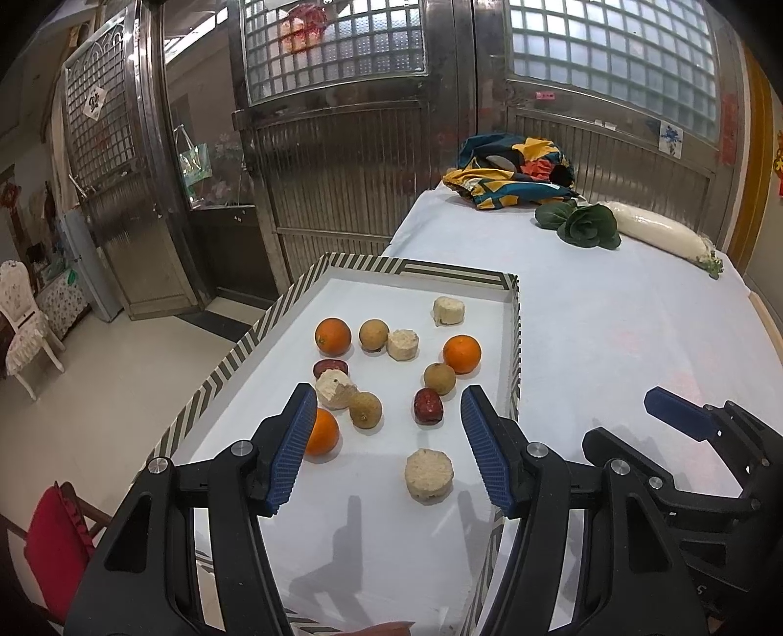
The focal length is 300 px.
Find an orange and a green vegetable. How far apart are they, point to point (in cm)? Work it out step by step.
Orange: pixel (460, 350), depth ≈ 23.4 cm
Green vegetable: pixel (588, 226), depth ≈ 43.3 cm
Offset across the image ≈ 35.6 cm
Depth offset = 43.3 - 23.4 = 19.9 cm
Straight-line distance = √(offset across the image² + depth offset²) = √(35.6² + 19.9²) = 40.8 cm
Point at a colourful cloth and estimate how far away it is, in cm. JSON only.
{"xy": [515, 164], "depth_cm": 58.2}
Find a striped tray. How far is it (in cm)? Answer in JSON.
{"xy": [436, 277], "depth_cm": 32.8}
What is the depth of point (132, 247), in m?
1.387
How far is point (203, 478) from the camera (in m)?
0.065
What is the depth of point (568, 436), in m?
0.188
